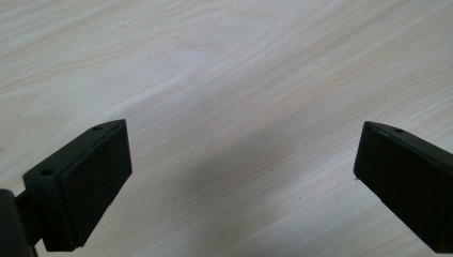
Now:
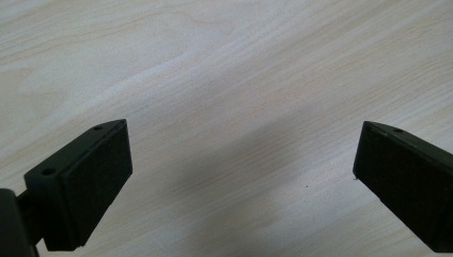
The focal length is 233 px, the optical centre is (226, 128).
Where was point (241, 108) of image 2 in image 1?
[234, 125]
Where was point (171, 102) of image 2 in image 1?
[167, 121]
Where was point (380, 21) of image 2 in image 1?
[364, 39]
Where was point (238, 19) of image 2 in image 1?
[229, 41]
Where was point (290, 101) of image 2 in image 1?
[280, 117]
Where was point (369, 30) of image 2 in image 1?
[353, 47]
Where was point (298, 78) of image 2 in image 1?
[287, 95]
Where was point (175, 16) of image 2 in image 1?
[169, 40]
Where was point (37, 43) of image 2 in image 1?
[41, 70]
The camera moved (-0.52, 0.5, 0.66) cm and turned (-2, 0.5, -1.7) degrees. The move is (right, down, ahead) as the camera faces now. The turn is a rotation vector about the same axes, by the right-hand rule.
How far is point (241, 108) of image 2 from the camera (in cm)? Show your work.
In image 1: (234, 125)
Lens distortion: small
With the camera's turn undone = (234, 125) rotated by (2, -0.5, 1.7) degrees = (232, 117)
Parallax in x = 232 - 241 = -9 px, too small to triangulate
Depth by eye ≈ 13.6 cm
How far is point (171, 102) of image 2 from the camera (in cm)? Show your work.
In image 1: (167, 121)
Lens distortion: small
With the camera's turn undone = (167, 121) rotated by (2, -0.5, 1.7) degrees = (165, 111)
Parallax in y = 111 - 102 = 9 px, too small to triangulate
Depth by eye ≈ 13.5 cm
